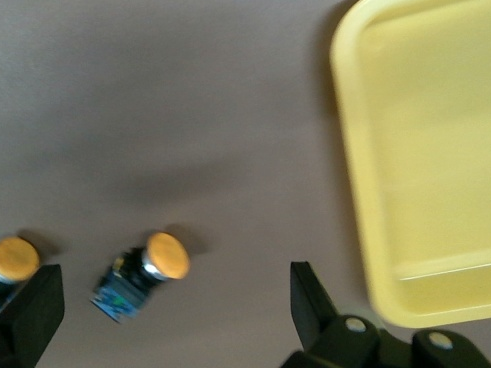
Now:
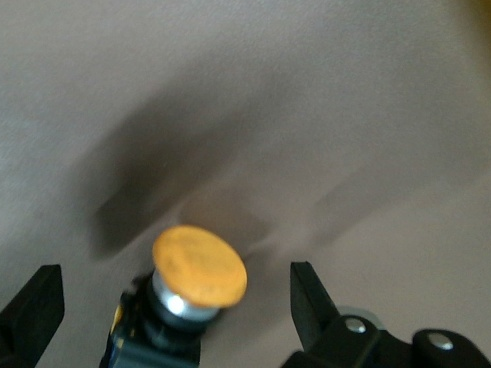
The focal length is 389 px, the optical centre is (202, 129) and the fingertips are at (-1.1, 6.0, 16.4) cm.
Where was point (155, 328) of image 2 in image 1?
[137, 275]
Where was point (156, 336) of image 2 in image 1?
[136, 279]
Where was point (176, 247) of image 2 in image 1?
[159, 245]
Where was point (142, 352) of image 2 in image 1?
[127, 283]
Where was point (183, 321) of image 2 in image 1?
[151, 277]
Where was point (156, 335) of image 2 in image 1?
[136, 278]
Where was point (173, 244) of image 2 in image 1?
[158, 242]
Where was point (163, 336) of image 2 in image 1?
[140, 280]
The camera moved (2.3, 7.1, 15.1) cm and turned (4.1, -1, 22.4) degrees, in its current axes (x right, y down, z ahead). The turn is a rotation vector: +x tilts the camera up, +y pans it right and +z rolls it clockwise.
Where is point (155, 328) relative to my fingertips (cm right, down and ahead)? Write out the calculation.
Match in image 1: (137, 275)
Lens distortion: small
Corrected for the turn = (137, 275) rotated by (-4.1, 1, -22.4) degrees = (210, 320)
Disparity in x = 210 - 155 = 55 px
Pixels from centre = 210 - 202 = 8 px
Depth = (focal length × move right - pixels from centre × move ahead) / disparity = (389 × 2.3 - 8 × 15.1) / 55 = (894.7 - 120.8) / 55 = 773.9 / 55 = 14.1 cm
Right of the camera = (x - centre x) × depth / focal length = (155 - 202) × 14.1 / 389 = -1.7 cm
Down from the camera = (y - centre y) × depth / focal length = (328 - 129) × 14.1 / 389 = 7.2 cm
Offset = (right, down, depth) - fingertips = (-1.7, 7.2, 14.1) - (-1.1, 6.0, 16.4) = (-0.6, 1.2, -2.3) cm
Between the fingers? maybe
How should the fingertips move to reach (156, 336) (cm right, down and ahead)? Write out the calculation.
Match in image 1: (136, 279)
Lens distortion: small
Corrected for the turn = (136, 279) rotated by (-4.1, 1, -22.4) degrees = (210, 324)
Disparity in x = 210 - 156 = 54 px
Pixels from centre = 210 - 202 = 8 px
Depth = (focal length × move right - pixels from centre × move ahead) / disparity = (389 × 2.3 - 8 × 15.1) / 54 = (894.7 - 120.8) / 54 = 773.9 / 54 = 14.3 cm
Right of the camera = (x - centre x) × depth / focal length = (156 - 202) × 14.3 / 389 = -1.7 cm
Down from the camera = (y - centre y) × depth / focal length = (336 - 129) × 14.3 / 389 = 7.6 cm
Offset = (right, down, depth) - fingertips = (-1.7, 7.6, 14.3) - (-1.1, 6.0, 16.4) = (-0.6, 1.6, -2.1) cm
Between the fingers? maybe
